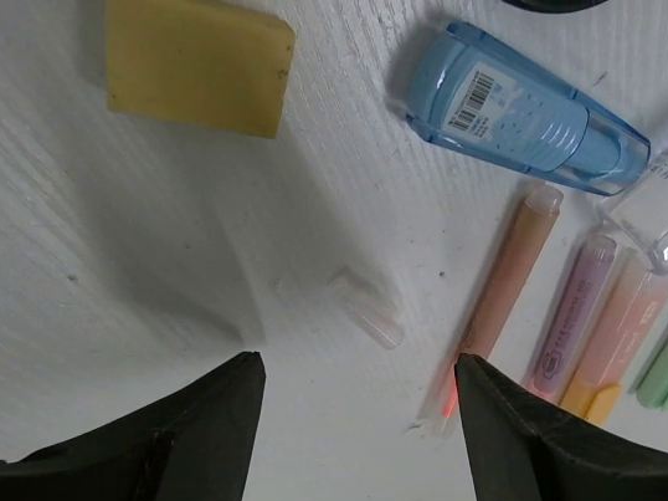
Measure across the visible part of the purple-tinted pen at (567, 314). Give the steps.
Physical size ≈ 1.2 cm
Opposite edges: (557, 310), (586, 321)
Size in pixels = √((586 − 557)² + (321 − 310)²) = 31 px
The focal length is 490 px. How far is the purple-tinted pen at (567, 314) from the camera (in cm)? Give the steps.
Depth = focal length × physical size ÷ size in pixels = 490 × 1.2 ÷ 31 = 19.0 cm
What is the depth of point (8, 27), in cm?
8.4
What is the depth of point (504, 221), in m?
0.156
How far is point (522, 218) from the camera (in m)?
0.151
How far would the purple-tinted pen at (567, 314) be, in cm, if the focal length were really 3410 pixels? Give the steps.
Depth = focal length × physical size ÷ size in pixels = 3410 × 1.2 ÷ 31 = 132.0 cm
